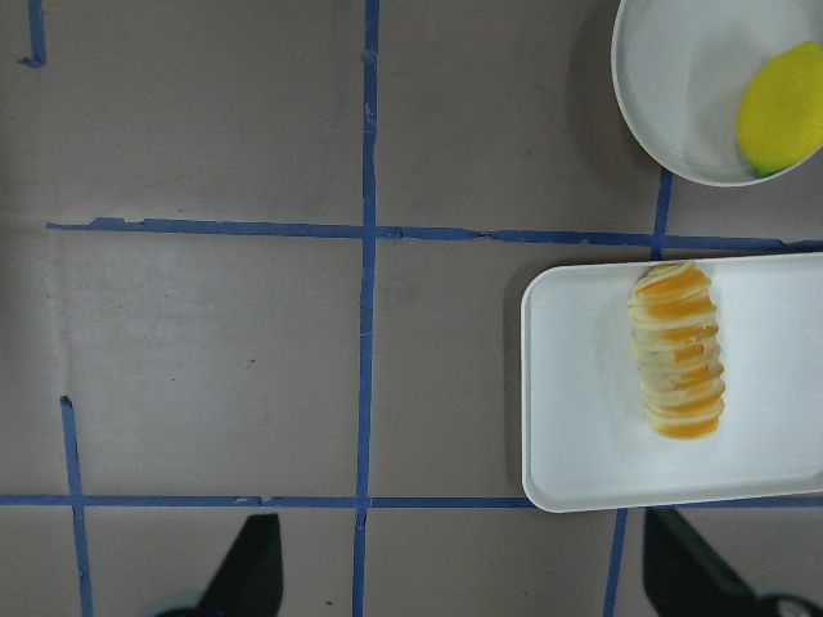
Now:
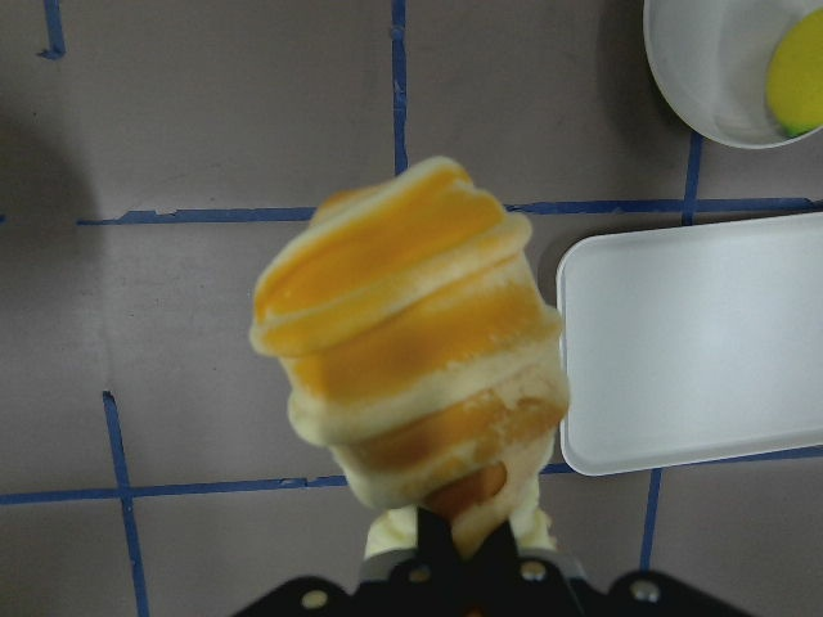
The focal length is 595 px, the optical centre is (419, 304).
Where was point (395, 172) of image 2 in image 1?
[362, 193]
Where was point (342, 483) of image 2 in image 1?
[297, 505]
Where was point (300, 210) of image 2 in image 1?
[266, 225]
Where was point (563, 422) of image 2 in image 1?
[525, 454]
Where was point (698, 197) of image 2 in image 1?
[668, 233]
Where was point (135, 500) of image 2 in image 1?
[87, 509]
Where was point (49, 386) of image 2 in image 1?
[8, 387]
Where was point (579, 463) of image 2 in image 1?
[540, 498]
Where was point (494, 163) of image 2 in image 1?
[462, 189]
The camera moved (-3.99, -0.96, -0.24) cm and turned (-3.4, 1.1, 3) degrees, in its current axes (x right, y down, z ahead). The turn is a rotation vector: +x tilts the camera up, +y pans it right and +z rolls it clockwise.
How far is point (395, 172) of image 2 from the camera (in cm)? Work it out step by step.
Match in image 1: (362, 193)
Lens distortion: small
Corrected for the turn = (362, 193) rotated by (3.4, -1.1, -3) degrees = (343, 159)
Parallax in x = 343 − 395 = -52 px
Pixels from centre = 343 − 419 = -76 px
Depth = (focal length × move right − pixels from centre × move ahead) / parallax = (595 × (-3.99) − (-76) × (-0.24)) / (-52) = (-2374.05 − 18.24) / (-52) = -2392.29 / (-52) = 46.0 cm
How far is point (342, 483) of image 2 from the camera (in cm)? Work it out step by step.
Match in image 1: (297, 505)
Lens distortion: small
Corrected for the turn = (297, 505) rotated by (3.4, -1.1, -3) degrees = (297, 473)
Parallax in x = 297 − 342 = -45 px
Pixels from centre = 297 − 419 = -122 px
Depth = (focal length × move right − pixels from centre × move ahead) / parallax = (595 × (-3.99) − (-122) × (-0.24)) / (-45) = (-2374.05 − 29.28) / (-45) = -2403.33 / (-45) = 53.4 cm
